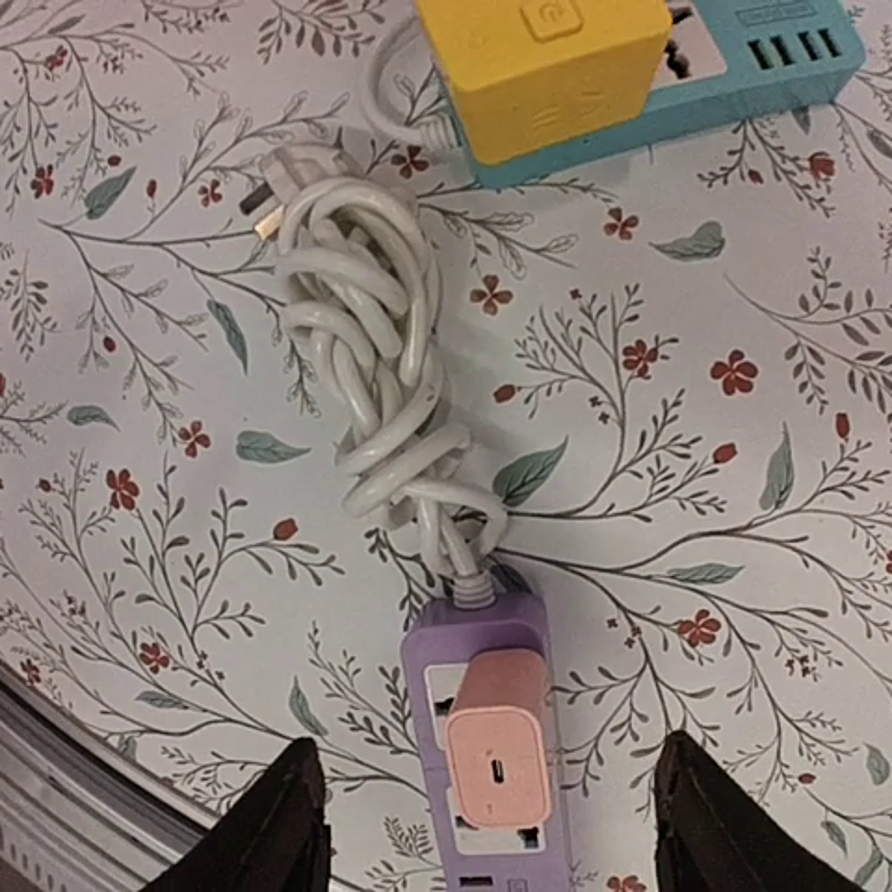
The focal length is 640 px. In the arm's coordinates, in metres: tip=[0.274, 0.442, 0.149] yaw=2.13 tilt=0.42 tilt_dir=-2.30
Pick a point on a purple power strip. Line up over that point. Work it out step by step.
Purple power strip: pixel (448, 636)
Where the gripper would land: (532, 575)
Gap right in the image ≈ -0.025 m
Gap up in the image ≈ -0.014 m
Image right, in the arm's axes = (cos(yaw), sin(yaw)) = (cos(2.13), sin(2.13)) = (-0.531, 0.848)
Image up, in the arm's axes = (-sin(yaw), cos(yaw)) = (-0.848, -0.531)
Move = gap right × image right + gap up × image up = -0.025 × (-0.531, 0.848) + (-0.014) × (-0.848, -0.531) = (0.025, -0.014) m
Target = tip + move = (0.274, 0.442) + (0.025, -0.014) = (0.299, 0.428) m
Distance to move = √(0.025² + (-0.014)²) = 0.029 m
Lined up before the move (within 0.02 m)? 0.029 ≥ 0.02, so no
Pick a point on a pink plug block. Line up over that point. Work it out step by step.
Pink plug block: pixel (498, 762)
Where the gripper would land: (532, 575)
Gap right in the image ≈ -0.005 m
Gap up in the image ≈ -0.037 m
Image right, in the arm's axes = (cos(yaw), sin(yaw)) = (cos(2.13), sin(2.13)) = (-0.531, 0.848)
Image up, in the arm's axes = (-sin(yaw), cos(yaw)) = (-0.848, -0.531)
Move = gap right × image right + gap up × image up = -0.005 × (-0.531, 0.848) + (-0.037) × (-0.848, -0.531) = (0.034, 0.015) m
Target = tip + move = (0.274, 0.442) + (0.034, 0.015) = (0.308, 0.457) m
Distance to move = √(0.034² + 0.015²) = 0.037 m
Lined up before the move (within 0.02 m)? 0.037 ≥ 0.02, so no
